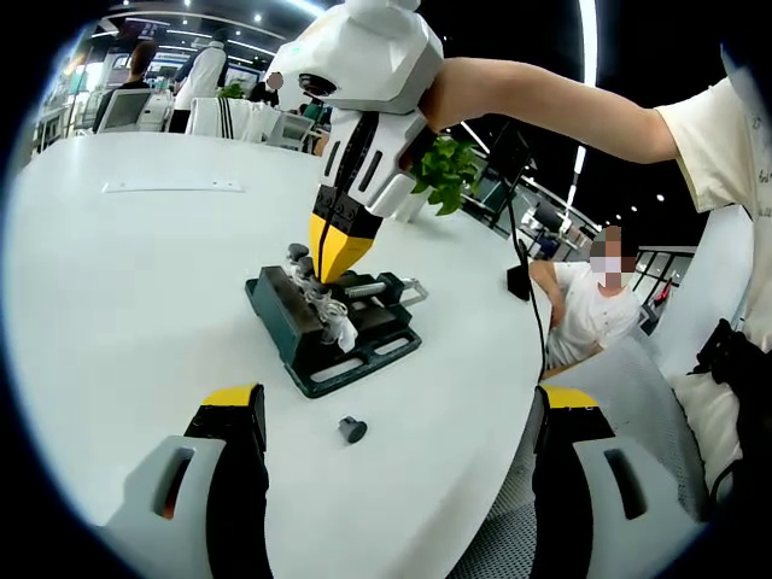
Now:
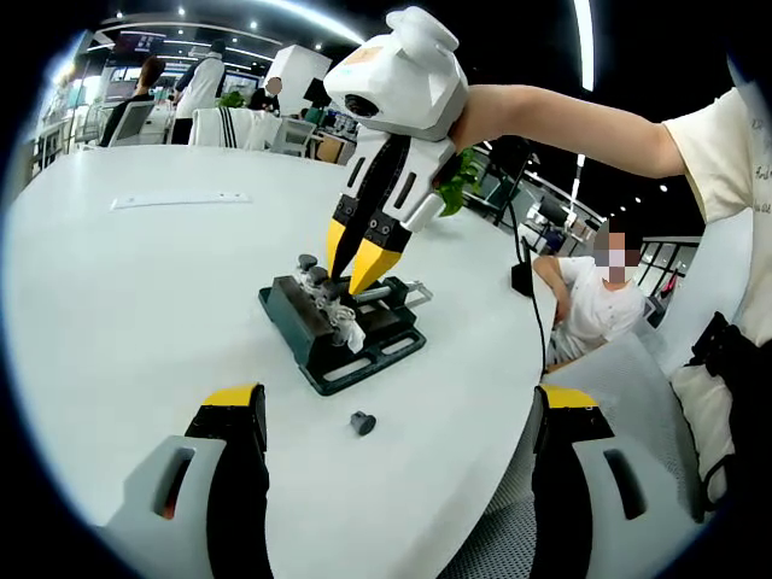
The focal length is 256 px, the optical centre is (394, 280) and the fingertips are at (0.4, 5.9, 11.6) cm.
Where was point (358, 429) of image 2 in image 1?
[348, 436]
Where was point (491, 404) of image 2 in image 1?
[489, 408]
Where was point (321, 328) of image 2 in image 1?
[309, 324]
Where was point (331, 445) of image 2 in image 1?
[320, 451]
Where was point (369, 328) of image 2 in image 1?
[361, 326]
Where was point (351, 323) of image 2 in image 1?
[343, 320]
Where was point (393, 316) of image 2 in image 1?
[388, 314]
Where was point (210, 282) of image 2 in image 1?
[196, 271]
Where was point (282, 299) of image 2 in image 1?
[269, 291]
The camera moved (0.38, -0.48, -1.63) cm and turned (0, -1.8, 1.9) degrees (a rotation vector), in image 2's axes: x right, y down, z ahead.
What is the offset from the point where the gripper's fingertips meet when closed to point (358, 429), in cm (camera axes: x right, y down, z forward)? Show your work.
In image 1: (348, 436)
Lens distortion: too large to triangulate
Depth by eye ≈ 16.5 cm
Right of the camera ≈ -2.7 cm
Down from the camera ≈ 11.1 cm
Offset = (right, down, depth) − fingertips = (-2.7, 11.1, 16.5) − (0.4, 5.9, 11.6) = (-3.1, 5.2, 4.9) cm
Between the fingers? no
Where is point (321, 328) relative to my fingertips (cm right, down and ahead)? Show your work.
In image 1: (309, 324)
Lens distortion: small
With the camera's turn undone = (309, 324) rotated by (0, 1.8, -1.9) degrees = (319, 326)
Disparity in x = 319 − 321 = -2 px, too small to triangulate
Depth by eye ≈ 19.0 cm
Right of the camera ≈ -5.7 cm
Down from the camera ≈ 3.8 cm
Offset = (right, down, depth) − fingertips = (-5.7, 3.8, 19.0) − (0.4, 5.9, 11.6) = (-6.1, -2.1, 7.4) cm
Between the fingers? no
